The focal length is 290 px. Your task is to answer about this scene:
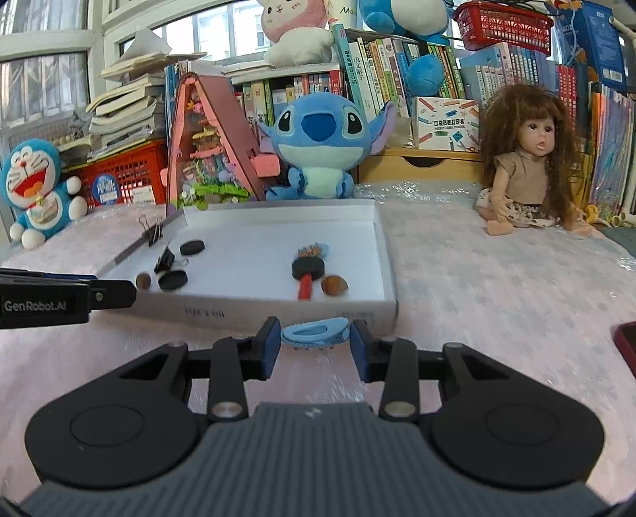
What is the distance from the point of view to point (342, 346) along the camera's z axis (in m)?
0.22

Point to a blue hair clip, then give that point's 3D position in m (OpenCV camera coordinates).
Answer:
[316, 333], at (0.001, 0.039, 0.140)

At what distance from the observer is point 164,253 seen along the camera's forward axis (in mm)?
334

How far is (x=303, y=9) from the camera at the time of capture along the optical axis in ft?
1.50

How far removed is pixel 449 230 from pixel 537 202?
0.18 meters

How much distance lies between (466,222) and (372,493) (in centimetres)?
43.5

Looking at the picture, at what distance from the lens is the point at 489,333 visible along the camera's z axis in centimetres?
20.7

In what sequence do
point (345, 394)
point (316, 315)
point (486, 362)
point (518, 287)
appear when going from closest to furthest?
point (486, 362) < point (345, 394) < point (316, 315) < point (518, 287)

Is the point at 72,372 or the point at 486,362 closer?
the point at 486,362

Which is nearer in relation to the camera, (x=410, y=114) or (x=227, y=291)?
(x=227, y=291)

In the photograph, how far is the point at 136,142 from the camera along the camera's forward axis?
1.567ft

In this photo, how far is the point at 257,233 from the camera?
1.315 feet

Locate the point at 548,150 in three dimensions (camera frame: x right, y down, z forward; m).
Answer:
(0.354, -0.155, 0.323)

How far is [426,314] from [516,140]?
32.7 centimetres

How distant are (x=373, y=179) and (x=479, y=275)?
0.916 feet

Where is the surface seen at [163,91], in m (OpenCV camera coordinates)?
(-0.313, -0.335, 0.490)

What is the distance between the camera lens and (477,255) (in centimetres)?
31.6

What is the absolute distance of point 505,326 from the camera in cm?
21.1

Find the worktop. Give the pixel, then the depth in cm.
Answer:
[497, 286], 25.9 cm
